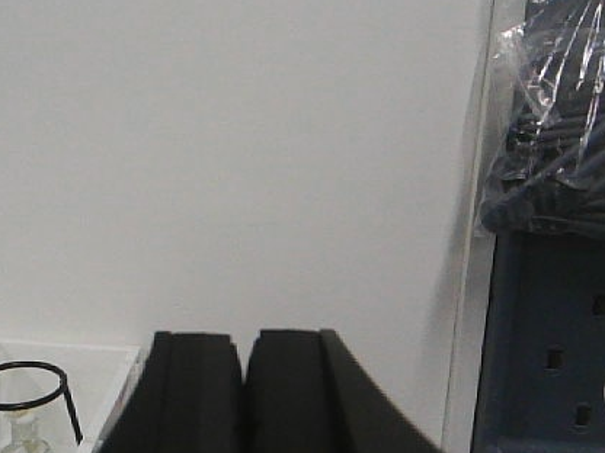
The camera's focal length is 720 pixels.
How far into the scene is pixel (124, 219), counting from the camera? (Unit: centimetres) Return JSON. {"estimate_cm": 68.9}
Check the photo: how much farther is pixel (175, 98) than pixel (400, 440)? (Unit: centimetres) Return JSON. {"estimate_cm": 57.5}
Which has the lower depth value, pixel (275, 250) or pixel (266, 405)? Return JSON. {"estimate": "pixel (266, 405)"}
Could you work out the distance between pixel (275, 250) and pixel (175, 98)? (Unit: centimetres) Return JSON. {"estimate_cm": 17.5}
Find the depth of pixel (149, 54). (Unit: centimetres) Return JSON. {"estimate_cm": 65.1}
how far is it pixel (400, 440) to pixel (441, 52)
(Unit: centimetres) Return JSON. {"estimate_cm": 61.2}
